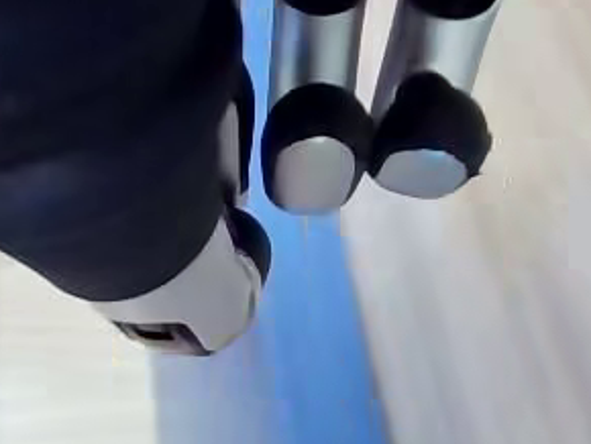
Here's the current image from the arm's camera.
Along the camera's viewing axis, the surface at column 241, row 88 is 10 cm out.
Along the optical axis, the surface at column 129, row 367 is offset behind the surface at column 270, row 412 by 20 cm.
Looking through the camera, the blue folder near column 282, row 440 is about 21 cm away.
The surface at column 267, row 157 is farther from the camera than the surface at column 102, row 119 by 4 cm.
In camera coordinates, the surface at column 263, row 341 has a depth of 23 cm.
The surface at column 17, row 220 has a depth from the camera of 7 cm.
